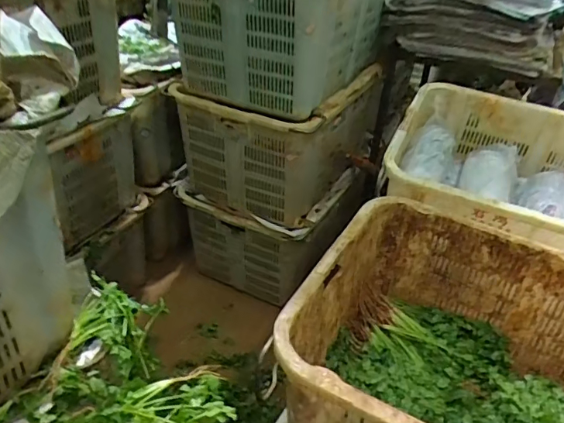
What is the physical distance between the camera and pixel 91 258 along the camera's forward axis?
1345mm

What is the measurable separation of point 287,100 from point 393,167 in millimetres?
383

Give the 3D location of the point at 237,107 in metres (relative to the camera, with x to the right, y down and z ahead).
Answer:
(-0.120, -0.281, 1.296)

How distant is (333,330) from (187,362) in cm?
67.5

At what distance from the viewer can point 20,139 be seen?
438 mm

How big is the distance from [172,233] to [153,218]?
0.082 meters

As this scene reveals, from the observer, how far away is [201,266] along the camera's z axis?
1.710 meters

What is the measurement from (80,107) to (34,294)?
71.6 centimetres

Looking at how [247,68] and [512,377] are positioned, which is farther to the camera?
[247,68]

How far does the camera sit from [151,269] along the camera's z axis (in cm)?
178.3

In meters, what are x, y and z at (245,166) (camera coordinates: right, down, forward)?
(-0.103, -0.127, 1.377)

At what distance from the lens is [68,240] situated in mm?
1357

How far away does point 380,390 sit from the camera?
2.938ft

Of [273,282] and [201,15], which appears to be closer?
[201,15]

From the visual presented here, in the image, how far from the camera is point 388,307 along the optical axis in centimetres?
104.0

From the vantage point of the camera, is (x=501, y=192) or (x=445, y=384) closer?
(x=445, y=384)

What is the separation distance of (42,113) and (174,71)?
1.040 meters

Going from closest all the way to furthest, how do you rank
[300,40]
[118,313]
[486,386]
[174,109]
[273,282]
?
1. [118,313]
2. [486,386]
3. [300,40]
4. [174,109]
5. [273,282]

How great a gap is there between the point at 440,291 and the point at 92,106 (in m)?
0.949

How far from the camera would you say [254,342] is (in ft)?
5.289

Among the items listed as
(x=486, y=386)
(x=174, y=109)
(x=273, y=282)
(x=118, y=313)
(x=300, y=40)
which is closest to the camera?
(x=118, y=313)

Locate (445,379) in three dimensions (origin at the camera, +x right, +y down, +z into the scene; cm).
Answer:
(31.7, 32.5, 93.2)

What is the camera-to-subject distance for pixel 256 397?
134.7cm
